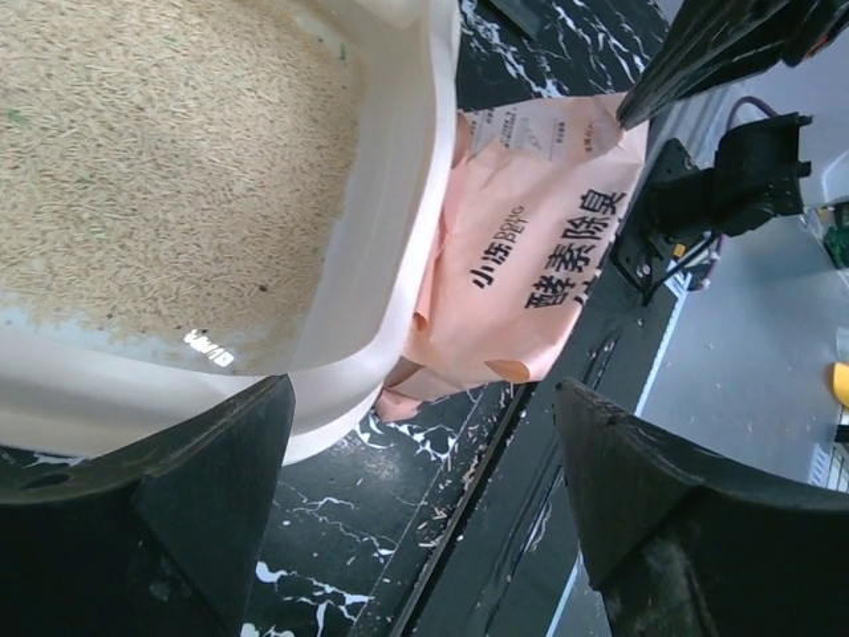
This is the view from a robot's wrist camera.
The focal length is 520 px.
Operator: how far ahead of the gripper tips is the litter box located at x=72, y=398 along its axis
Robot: 0.6 centimetres.
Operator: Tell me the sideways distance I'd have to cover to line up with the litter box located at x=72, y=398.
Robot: Left by 11.2 centimetres.
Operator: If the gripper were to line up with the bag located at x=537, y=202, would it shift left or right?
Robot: Right.
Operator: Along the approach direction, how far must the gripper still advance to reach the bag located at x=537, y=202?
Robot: 16.6 centimetres.
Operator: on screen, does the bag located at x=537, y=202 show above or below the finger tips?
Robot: Above.
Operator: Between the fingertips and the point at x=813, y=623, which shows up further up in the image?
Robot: The fingertips.
